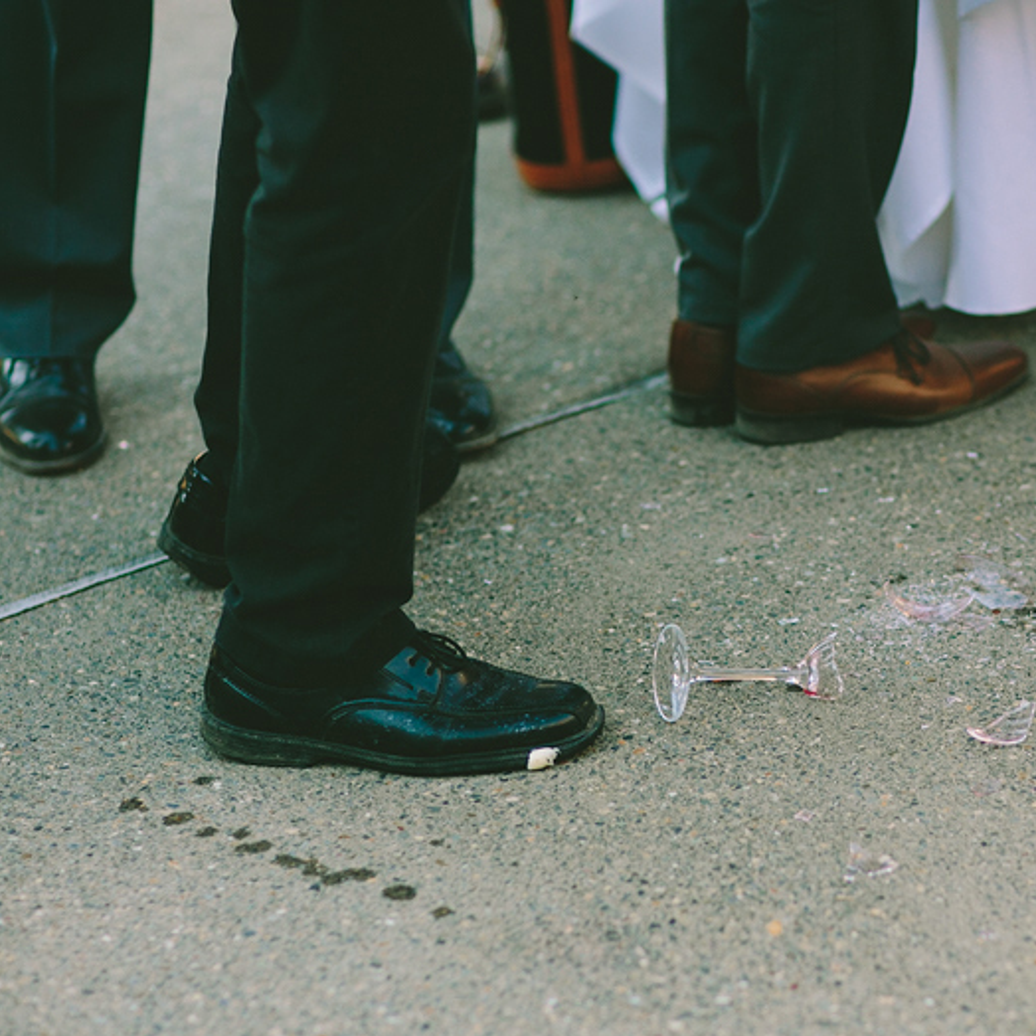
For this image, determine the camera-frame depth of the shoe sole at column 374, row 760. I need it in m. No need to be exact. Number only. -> 1.57
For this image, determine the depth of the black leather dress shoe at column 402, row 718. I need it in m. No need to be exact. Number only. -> 1.55
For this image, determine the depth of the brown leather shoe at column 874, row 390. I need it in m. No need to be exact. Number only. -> 1.99
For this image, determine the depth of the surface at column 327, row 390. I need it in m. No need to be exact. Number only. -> 1.43
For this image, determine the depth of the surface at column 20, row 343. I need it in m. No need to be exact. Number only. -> 2.02
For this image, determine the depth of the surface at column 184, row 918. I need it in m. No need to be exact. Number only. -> 1.45
